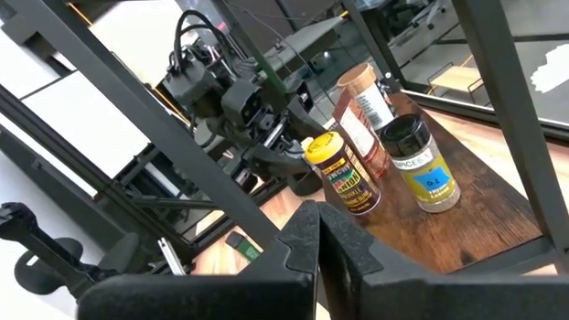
Say the depth of pixel [391, 147]. Use centimetres. Roughly is fine. Write numbers in words.
=> Twenty-eight centimetres
What's the z-distance of pixel [36, 154] from the camera? Use centimetres. Roughly is fine. Write numbers in words.
=> Two hundred thirty-two centimetres
For this image, determine the depth of pixel [32, 94]. Use centimetres. Roughly is fine. Write numbers in words.
=> Two hundred fifty centimetres
